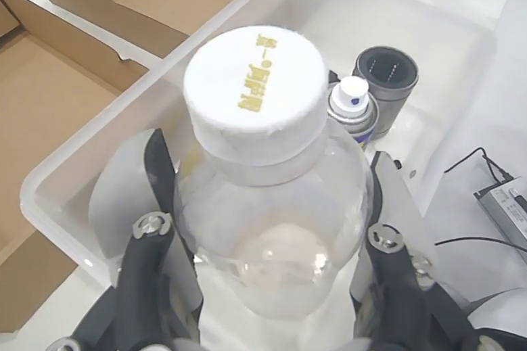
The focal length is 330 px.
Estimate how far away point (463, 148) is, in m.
1.16
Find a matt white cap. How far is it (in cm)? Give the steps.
Position in the image: (350, 101)
Endpoints: (350, 76), (350, 117)
Apparent span = 117 - 76 = 41 px
Physical span ≈ 2.5 cm
Depth = focal length · physical span / apparent span = 330 · 2.5 / 41 = 20.1 cm
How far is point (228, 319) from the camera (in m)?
0.23
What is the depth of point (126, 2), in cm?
42.3
